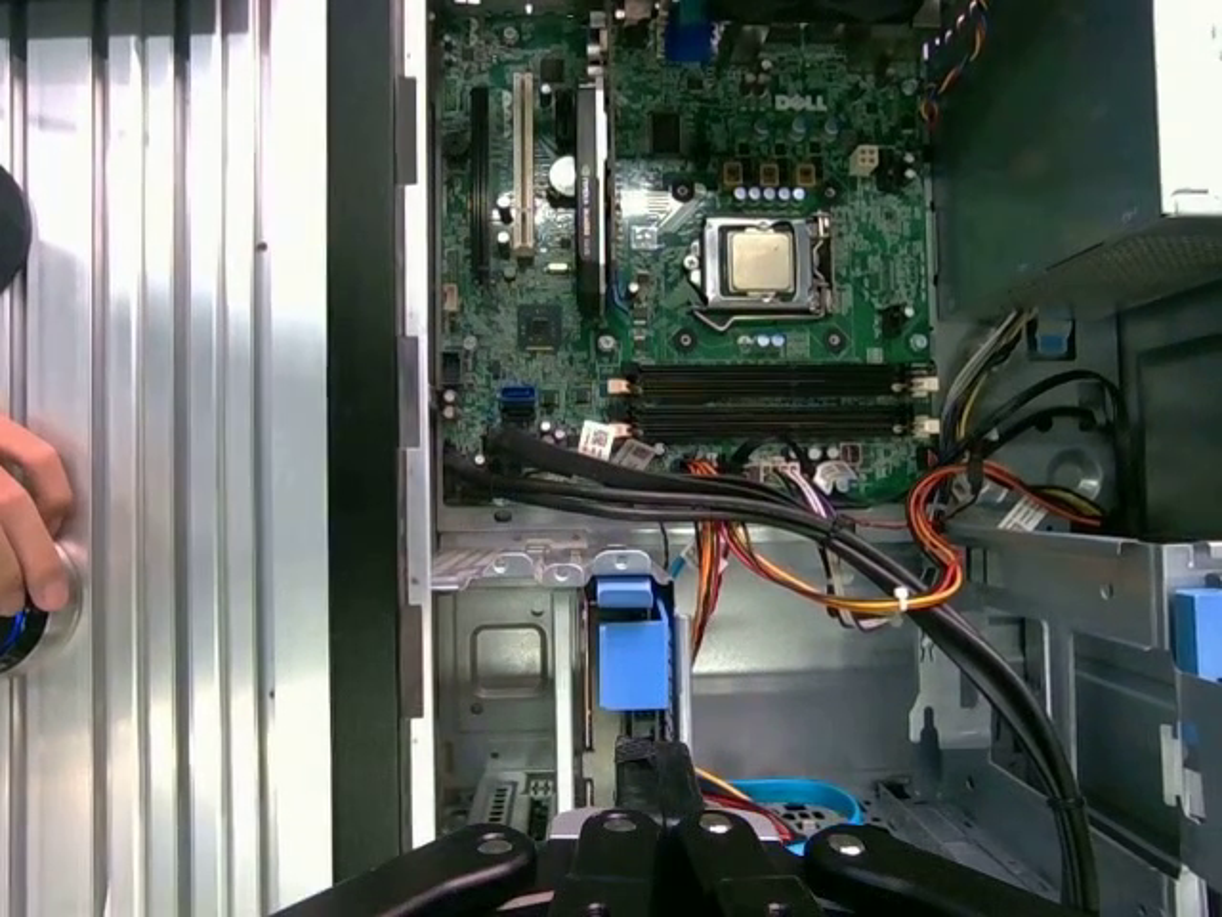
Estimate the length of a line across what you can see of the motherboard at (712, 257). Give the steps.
Actual size ≈ 24.3 cm
Opposite edges: (442, 257), (927, 257)
Apparent size = 927 - 442 = 485 px
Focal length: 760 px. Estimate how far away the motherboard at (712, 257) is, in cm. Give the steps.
Depth = focal length * actual size / apparent size = 760 * 24.3 / 485 = 38.1 cm
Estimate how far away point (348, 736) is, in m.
0.20
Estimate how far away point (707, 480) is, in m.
0.31
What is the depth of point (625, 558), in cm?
22.9
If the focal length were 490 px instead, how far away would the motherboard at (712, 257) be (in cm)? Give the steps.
Depth = focal length * actual size / apparent size = 490 * 24.3 / 485 = 24.6 cm
